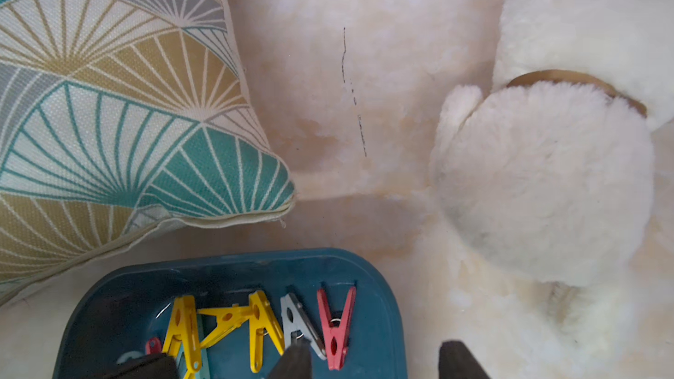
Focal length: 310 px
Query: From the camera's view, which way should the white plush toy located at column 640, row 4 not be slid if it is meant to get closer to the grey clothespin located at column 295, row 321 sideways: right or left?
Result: right
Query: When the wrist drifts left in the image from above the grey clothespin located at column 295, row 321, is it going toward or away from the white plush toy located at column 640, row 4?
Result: away from
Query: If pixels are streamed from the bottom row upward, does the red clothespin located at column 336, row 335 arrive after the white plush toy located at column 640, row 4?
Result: no
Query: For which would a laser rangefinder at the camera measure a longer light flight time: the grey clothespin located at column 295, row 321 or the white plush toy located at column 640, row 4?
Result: the grey clothespin
